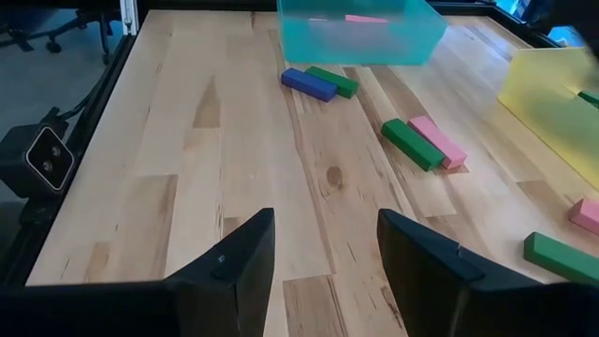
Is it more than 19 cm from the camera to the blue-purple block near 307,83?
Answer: Yes.
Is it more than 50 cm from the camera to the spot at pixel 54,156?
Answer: No.
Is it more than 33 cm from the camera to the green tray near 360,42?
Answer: Yes.
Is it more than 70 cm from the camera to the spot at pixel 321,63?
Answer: No.
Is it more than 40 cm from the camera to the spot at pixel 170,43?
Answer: Yes.
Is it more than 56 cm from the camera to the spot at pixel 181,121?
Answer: No.
